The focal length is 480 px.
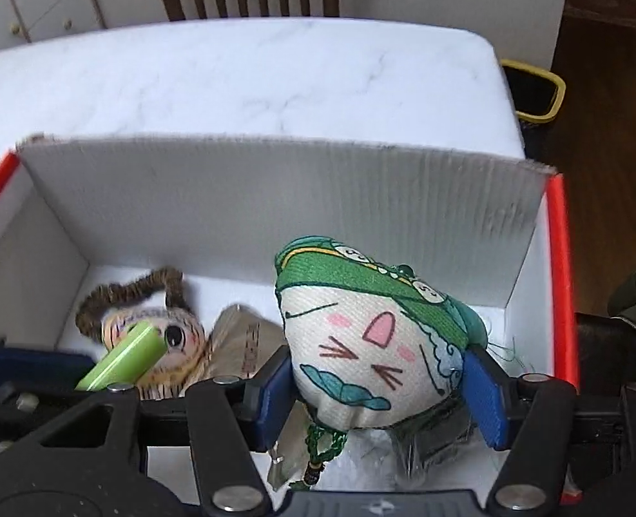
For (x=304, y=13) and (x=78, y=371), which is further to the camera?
(x=304, y=13)

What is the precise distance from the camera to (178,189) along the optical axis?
0.760 ft

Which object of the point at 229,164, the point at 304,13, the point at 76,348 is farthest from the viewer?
the point at 304,13

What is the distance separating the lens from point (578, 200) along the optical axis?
1219 millimetres

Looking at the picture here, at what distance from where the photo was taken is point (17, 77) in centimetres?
51.7

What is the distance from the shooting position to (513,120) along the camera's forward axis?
0.347 m

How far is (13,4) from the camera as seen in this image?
85.0 cm

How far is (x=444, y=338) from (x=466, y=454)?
0.110 meters

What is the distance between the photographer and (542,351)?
156 mm

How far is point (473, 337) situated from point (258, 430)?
3.14 inches

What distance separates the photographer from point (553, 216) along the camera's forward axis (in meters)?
0.162

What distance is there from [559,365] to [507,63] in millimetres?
1199

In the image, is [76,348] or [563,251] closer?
[563,251]

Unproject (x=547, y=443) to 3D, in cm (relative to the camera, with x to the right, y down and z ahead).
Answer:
(3.6, 3.0, 6.8)

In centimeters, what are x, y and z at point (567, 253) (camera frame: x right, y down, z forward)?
(8.4, -0.1, 14.8)

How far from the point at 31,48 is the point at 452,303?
2.289ft

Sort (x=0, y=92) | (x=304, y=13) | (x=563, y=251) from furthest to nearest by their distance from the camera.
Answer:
(x=304, y=13) → (x=0, y=92) → (x=563, y=251)

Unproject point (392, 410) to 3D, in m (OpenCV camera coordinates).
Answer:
(0.020, 0.042, 0.128)

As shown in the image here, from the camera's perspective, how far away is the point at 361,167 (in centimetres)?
19.6

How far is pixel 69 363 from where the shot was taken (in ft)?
0.592

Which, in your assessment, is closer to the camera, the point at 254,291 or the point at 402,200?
the point at 402,200

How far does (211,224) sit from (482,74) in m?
0.279

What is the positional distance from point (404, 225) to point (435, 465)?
11.5cm
